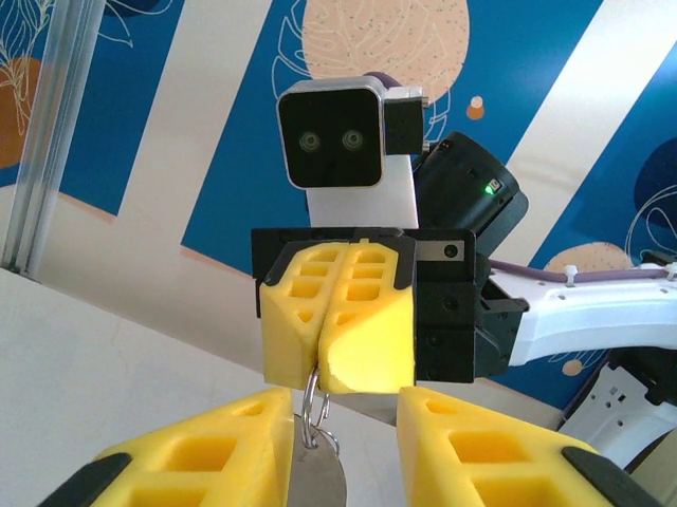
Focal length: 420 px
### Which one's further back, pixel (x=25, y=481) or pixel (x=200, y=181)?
Pixel (x=200, y=181).

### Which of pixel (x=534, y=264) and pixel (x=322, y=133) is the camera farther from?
Pixel (x=534, y=264).

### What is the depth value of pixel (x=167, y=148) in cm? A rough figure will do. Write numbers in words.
Sixty-five centimetres.

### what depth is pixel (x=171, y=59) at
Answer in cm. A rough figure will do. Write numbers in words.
Sixty centimetres.

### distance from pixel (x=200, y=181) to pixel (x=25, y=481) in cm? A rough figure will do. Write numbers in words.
Forty-three centimetres.

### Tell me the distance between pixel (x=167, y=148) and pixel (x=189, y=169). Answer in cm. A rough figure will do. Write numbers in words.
Five centimetres.

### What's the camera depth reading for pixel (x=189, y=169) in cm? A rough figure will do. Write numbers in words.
Sixty-six centimetres.

